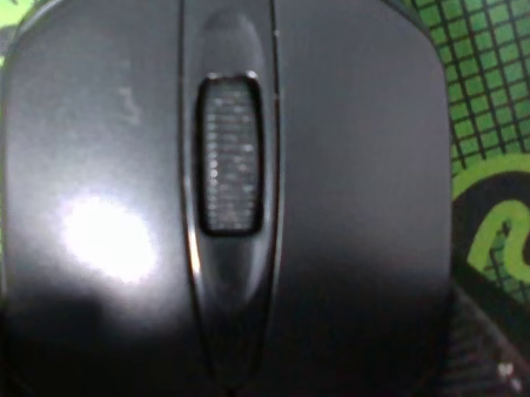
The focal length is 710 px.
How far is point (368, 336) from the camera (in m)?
0.09
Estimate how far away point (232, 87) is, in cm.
9.0
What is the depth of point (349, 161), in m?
0.09
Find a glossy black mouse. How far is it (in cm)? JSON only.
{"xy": [226, 123], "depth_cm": 9.1}
